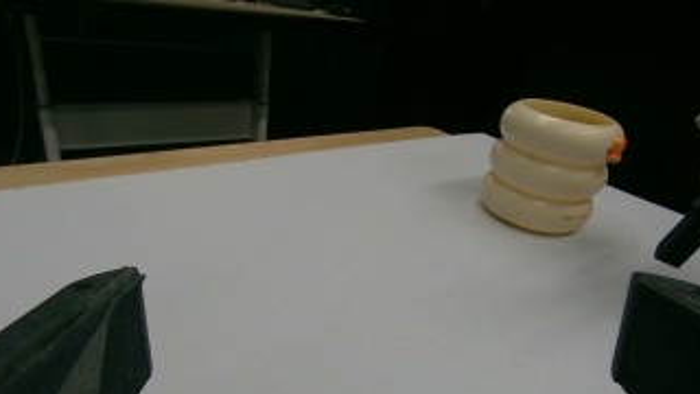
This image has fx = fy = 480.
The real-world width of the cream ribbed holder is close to 10 cm.
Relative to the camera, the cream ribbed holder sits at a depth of 38 cm.
